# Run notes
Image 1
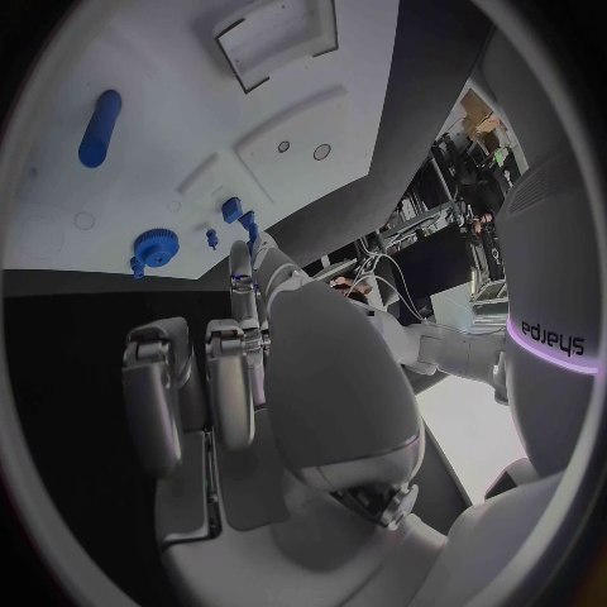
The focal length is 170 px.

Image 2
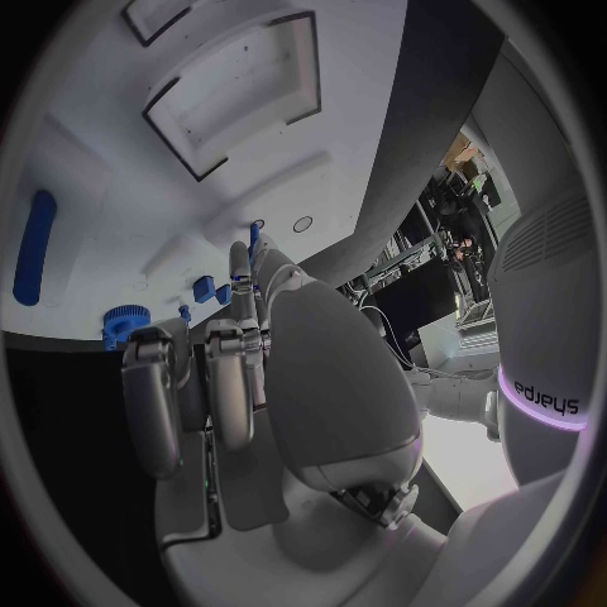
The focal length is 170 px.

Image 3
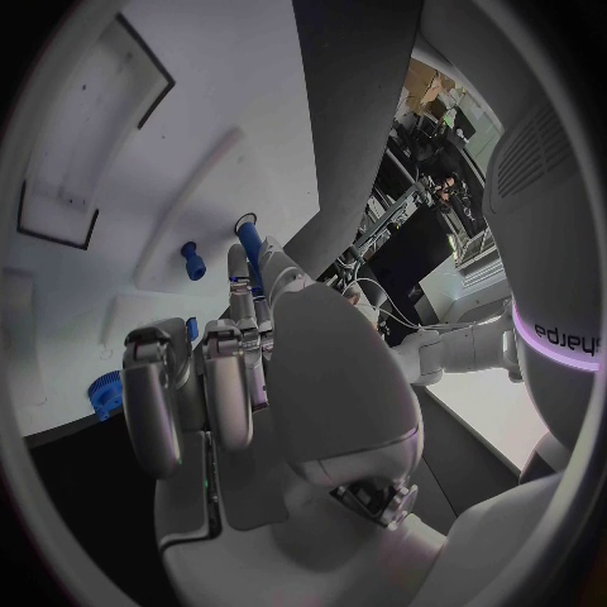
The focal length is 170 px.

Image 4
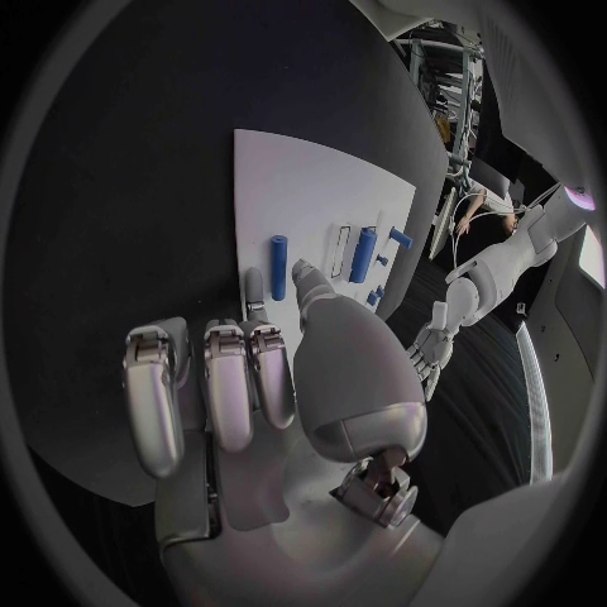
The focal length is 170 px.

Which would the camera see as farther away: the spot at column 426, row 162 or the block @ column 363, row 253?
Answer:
the spot at column 426, row 162
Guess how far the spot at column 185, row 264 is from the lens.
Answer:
109 mm
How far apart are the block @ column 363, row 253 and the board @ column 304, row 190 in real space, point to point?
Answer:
109 mm
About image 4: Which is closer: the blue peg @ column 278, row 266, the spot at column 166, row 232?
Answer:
the spot at column 166, row 232
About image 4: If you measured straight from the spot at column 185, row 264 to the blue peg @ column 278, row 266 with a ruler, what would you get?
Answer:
77 mm
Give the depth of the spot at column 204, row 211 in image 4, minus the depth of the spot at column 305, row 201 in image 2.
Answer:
-43 mm
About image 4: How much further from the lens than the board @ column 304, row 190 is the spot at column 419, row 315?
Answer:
1229 mm
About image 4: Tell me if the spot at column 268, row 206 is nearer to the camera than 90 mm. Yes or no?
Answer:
no
